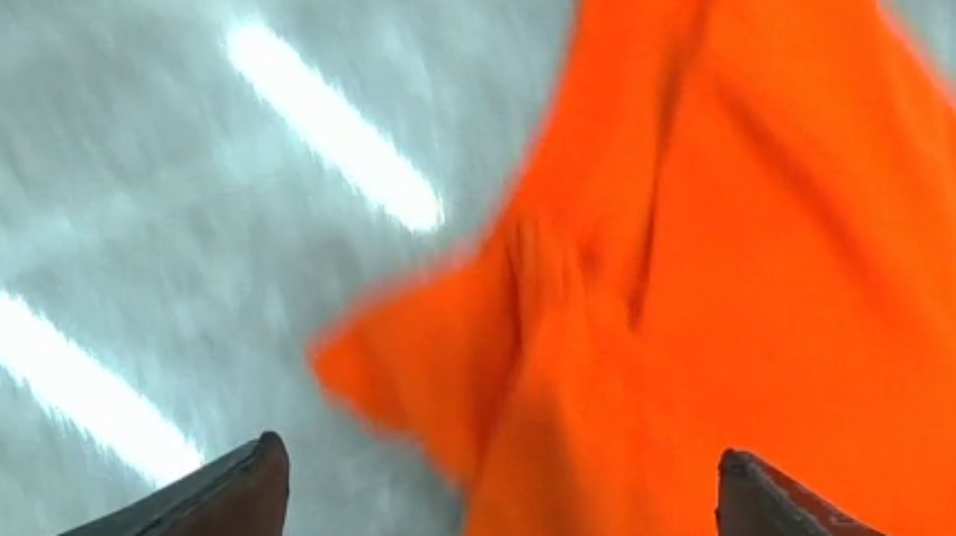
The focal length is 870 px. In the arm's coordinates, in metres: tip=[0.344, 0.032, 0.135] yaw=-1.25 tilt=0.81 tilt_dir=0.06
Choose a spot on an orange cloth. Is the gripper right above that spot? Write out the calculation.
Orange cloth: pixel (763, 245)
Spot straight below the gripper: (416, 380)
Offset right in the picture: about 0.114 m
Offset up in the picture: about 0.041 m
Picture right, in the arm's axes = (cos(yaw), sin(yaw)) = (cos(-1.25), sin(-1.25)) = (0.315, -0.949)
Picture up, in the arm's axes = (-sin(yaw), cos(yaw)) = (0.949, 0.315)
Move = offset right * picture right + offset up * picture up = 0.114 * (0.315, -0.949) + 0.041 * (0.949, 0.315) = (0.075, -0.095) m
Target = tip + move = (0.344, 0.032) + (0.075, -0.095) = (0.419, -0.063) m
Length of the move = sqrt(0.075^2 + (-0.095)^2) = 0.121 m
Lined up (within 0.02 m)? 0.121 >= 0.02, so no
